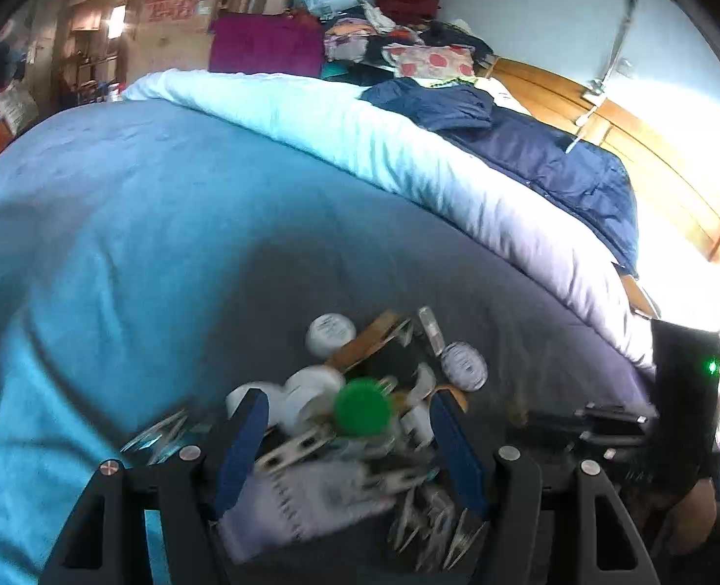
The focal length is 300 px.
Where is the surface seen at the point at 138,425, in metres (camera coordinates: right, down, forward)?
(-0.122, 0.071, 0.119)

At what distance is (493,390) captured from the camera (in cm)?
21.6

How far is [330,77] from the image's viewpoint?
4.683 feet

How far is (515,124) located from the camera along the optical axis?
1.652 feet

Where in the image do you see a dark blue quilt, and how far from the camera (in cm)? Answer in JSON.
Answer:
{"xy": [545, 159], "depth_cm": 49.4}

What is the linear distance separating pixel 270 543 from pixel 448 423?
0.10 meters

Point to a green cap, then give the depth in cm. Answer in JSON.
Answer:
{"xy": [362, 411], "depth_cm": 14.7}

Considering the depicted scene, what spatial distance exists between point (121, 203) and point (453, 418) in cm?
37.2

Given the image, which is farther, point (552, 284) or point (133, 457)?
point (552, 284)

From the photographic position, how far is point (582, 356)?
0.29 metres

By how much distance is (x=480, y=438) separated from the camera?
0.248ft

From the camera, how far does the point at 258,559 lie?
0.09 m

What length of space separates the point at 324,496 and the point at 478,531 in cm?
10.0

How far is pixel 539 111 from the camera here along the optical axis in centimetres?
96.6

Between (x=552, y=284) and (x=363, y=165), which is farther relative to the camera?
(x=363, y=165)

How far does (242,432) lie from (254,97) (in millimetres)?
596

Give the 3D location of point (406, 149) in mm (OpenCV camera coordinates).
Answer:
(71, -217, 411)

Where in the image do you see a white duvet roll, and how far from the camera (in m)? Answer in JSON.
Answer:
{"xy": [398, 159], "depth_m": 0.418}

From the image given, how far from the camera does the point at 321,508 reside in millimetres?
118

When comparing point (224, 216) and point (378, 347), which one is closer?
point (378, 347)
